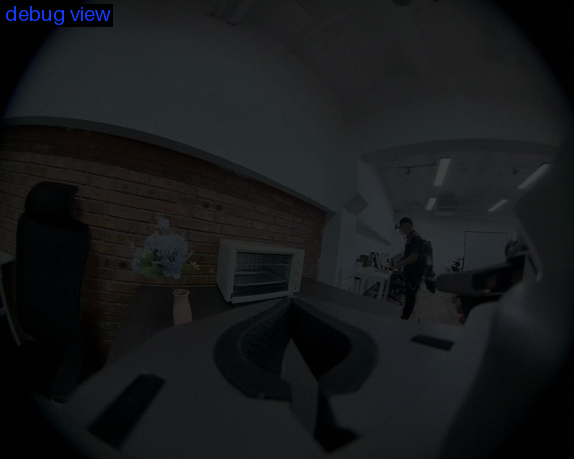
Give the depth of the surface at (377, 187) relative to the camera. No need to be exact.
Roughly 2.61 m

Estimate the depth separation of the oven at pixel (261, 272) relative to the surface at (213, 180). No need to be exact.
Roughly 0.21 m

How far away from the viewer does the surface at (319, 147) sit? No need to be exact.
Roughly 1.11 m

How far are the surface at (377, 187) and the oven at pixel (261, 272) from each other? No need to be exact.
Roughly 3.02 m

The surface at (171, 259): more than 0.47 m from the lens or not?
No

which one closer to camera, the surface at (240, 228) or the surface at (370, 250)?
The surface at (240, 228)

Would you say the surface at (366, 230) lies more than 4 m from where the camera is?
No

